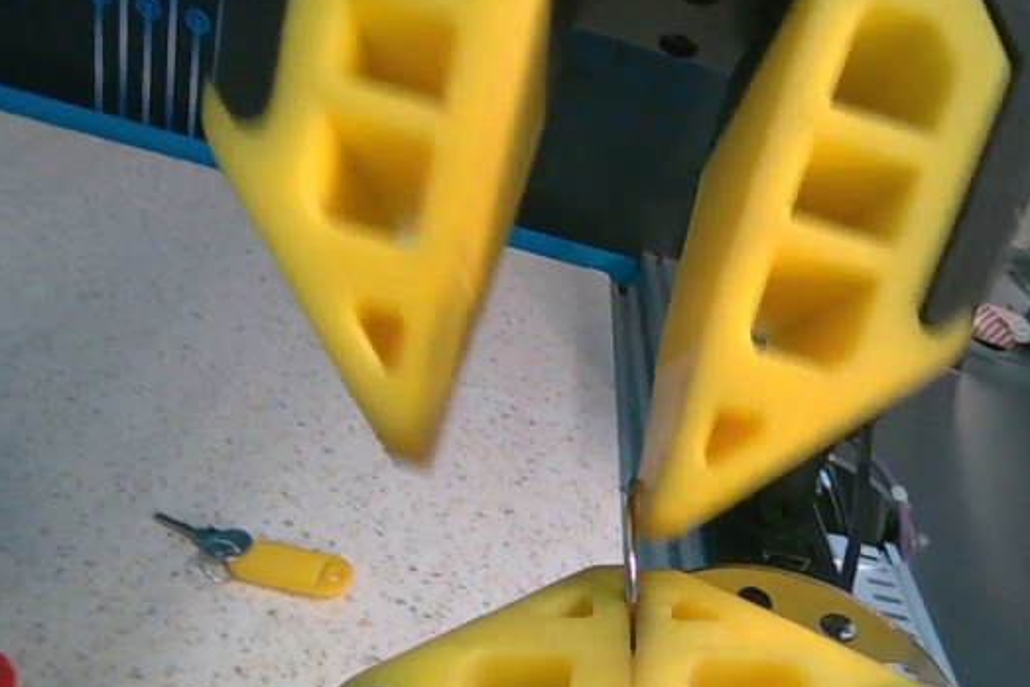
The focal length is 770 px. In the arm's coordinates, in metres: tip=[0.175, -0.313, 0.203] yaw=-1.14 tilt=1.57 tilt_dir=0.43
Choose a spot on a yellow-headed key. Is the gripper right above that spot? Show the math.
Yellow-headed key: at (290, 565)
Where the gripper would land: (634, 615)
Offset right in the picture ~ -0.090 m
Offset up in the picture ~ 0.161 m
Picture right, in the arm's axes = (cos(yaw), sin(yaw)) = (cos(-1.14), sin(-1.14)) = (0.418, -0.909)
Picture up, in the arm's axes = (-sin(yaw), cos(yaw)) = (0.909, 0.418)
Move = offset right * picture right + offset up * picture up = -0.090 * (0.418, -0.909) + 0.161 * (0.909, 0.418) = (0.109, 0.149) m
Target = tip + move = (0.175, -0.313) + (0.109, 0.149) = (0.284, -0.164) m
Length of the move = sqrt(0.109**2 + 0.149**2) = 0.185 m
Lined up (within 0.02 m)? 0.185 >= 0.02, so no
